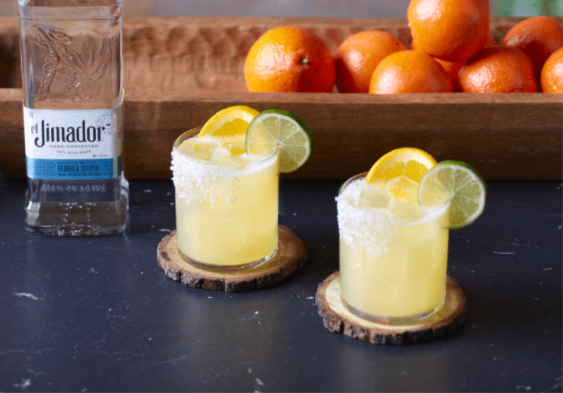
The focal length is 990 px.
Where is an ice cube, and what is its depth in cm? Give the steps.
Position in the image: (198, 148)
Edges: (178, 147), (216, 149)
Size in the image = √((216 - 178)² + (149 - 147)²) = 38 px
True size ≈ 2.9 cm
Distance = focal length · true size / size in the image = 990 · 2.9 / 38 = 75.6 cm
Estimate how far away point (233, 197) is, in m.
0.744
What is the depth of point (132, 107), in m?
0.888
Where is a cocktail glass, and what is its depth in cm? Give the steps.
Position in the image: (390, 254)
Edges: (364, 173), (412, 321)
Size in the image = √((412 - 364)² + (321 - 173)²) = 156 px
True size ≈ 10.8 cm
Distance = focal length · true size / size in the image = 990 · 10.8 / 156 = 68.5 cm
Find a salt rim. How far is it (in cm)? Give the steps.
Position in the image: (372, 222)
Edges: (338, 219), (443, 213)
Size in the image = √((443 - 338)² + (219 - 213)²) = 105 px
True size ≈ 7.2 cm
Distance = focal length · true size / size in the image = 990 · 7.2 / 105 = 67.9 cm
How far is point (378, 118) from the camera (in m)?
0.893
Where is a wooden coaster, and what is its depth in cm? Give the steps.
Position in the image: (235, 279)
Edges: (163, 269), (306, 260)
Size in the image = √((306 - 163)² + (269 - 260)²) = 143 px
True size ≈ 11.2 cm
Distance = focal length · true size / size in the image = 990 · 11.2 / 143 = 77.5 cm
